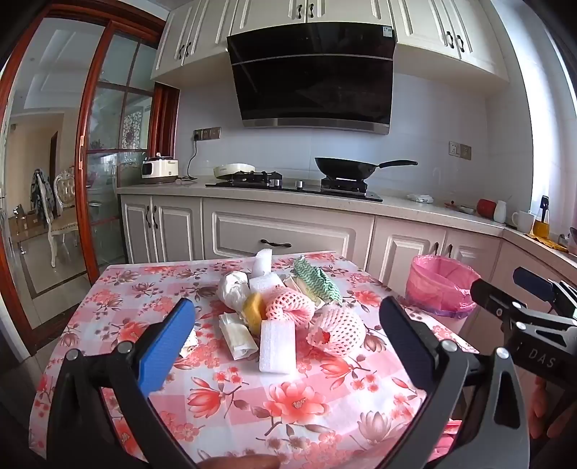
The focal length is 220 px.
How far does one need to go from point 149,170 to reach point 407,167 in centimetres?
165.6

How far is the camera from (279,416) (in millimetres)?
216

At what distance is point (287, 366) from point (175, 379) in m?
0.171

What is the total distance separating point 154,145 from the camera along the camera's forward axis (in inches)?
58.00

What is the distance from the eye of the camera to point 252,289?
1.380ft

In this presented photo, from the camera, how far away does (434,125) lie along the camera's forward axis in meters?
1.014

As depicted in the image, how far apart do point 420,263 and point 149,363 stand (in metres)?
0.711

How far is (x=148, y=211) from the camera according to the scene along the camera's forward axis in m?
1.094

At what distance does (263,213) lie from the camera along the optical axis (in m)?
0.882

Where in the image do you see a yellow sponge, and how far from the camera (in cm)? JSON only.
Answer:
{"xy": [252, 310], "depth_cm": 35.2}

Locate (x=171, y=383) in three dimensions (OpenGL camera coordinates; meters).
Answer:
(-0.167, -0.211, -0.238)

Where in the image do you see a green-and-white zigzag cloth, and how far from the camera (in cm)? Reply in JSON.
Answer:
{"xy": [317, 279], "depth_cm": 44.5}

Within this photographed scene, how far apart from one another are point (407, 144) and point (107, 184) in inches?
80.91

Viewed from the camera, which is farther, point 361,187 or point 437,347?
point 361,187

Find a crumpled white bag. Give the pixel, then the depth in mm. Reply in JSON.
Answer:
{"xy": [232, 288], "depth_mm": 435}

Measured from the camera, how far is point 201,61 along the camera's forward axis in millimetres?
1004

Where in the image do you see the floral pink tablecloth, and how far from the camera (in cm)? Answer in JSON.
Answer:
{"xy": [252, 397], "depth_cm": 24.4}

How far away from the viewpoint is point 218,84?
134.8 centimetres

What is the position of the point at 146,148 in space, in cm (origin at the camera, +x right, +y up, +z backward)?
(-117.0, 74.5, -147.7)

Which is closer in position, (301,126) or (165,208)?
(165,208)

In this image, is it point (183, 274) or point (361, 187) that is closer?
point (183, 274)
